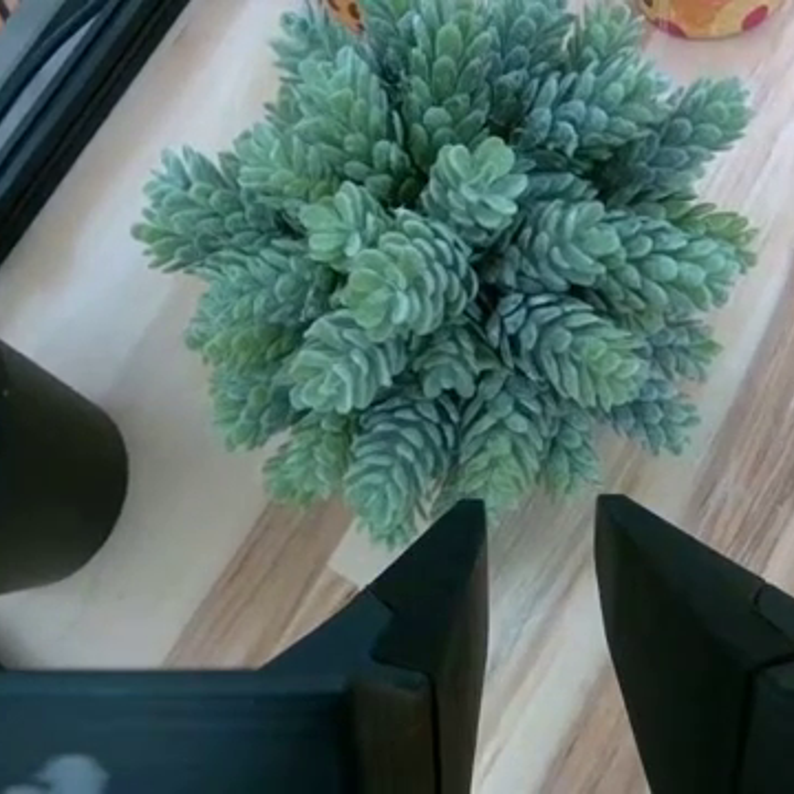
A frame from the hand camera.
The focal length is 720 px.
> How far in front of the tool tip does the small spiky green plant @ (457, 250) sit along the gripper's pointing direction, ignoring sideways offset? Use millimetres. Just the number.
48
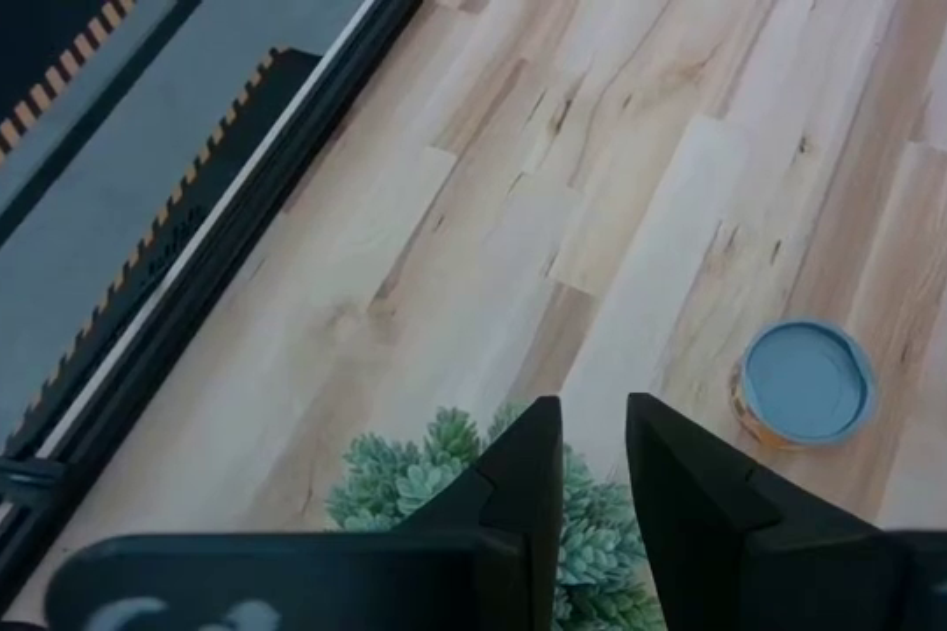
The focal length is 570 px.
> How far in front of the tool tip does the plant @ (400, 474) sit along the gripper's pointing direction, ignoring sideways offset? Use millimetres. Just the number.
77
